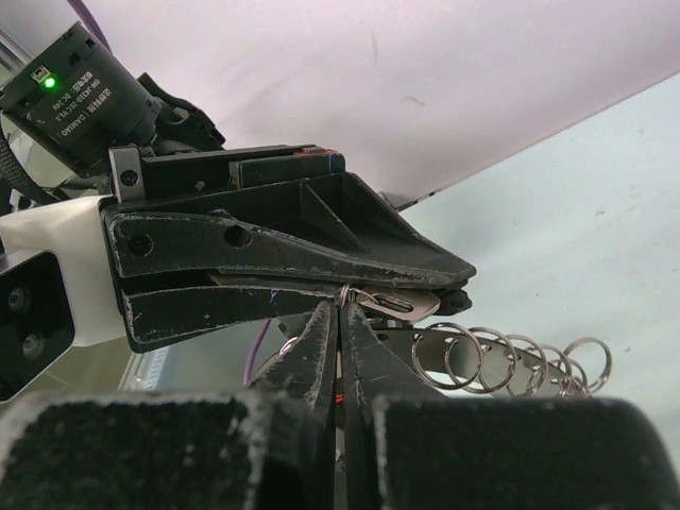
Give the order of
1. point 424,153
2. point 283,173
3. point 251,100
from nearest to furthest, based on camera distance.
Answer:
point 283,173
point 251,100
point 424,153

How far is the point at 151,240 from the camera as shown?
0.511 ft

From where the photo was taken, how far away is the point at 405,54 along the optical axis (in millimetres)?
624

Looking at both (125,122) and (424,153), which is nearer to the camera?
(125,122)

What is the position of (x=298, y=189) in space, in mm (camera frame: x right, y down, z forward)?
(-17, -27, 189)

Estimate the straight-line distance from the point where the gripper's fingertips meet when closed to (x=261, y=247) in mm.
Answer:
35

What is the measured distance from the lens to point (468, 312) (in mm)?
519

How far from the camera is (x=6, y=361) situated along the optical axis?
0.147 metres

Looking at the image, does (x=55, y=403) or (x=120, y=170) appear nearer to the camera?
(x=55, y=403)

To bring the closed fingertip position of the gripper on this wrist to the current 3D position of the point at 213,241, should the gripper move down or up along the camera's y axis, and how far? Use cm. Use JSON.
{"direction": "up", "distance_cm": 2.2}

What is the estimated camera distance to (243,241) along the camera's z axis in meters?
0.160

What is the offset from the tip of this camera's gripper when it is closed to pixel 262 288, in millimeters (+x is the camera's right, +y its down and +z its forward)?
(-28, -6, 16)

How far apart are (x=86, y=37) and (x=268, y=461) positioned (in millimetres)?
239

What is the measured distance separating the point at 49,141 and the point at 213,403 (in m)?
0.225

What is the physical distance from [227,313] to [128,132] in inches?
4.55

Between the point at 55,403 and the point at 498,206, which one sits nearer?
the point at 55,403

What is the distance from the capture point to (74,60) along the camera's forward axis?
20.5 cm

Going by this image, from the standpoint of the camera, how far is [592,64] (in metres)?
0.626

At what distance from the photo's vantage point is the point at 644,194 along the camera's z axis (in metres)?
0.482

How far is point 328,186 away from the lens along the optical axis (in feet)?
0.642

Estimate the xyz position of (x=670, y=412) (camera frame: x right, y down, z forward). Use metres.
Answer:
(0.255, 0.121, 0.346)

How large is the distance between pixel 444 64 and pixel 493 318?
36.1cm

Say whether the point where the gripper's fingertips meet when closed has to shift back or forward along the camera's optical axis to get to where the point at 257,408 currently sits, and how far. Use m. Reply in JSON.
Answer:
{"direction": "back", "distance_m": 0.116}

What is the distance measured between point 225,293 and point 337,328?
6.2cm

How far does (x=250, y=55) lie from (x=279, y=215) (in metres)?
0.522

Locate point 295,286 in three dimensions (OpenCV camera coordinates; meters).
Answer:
(-0.016, 0.011, 0.163)

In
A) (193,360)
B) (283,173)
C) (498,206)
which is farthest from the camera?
(193,360)
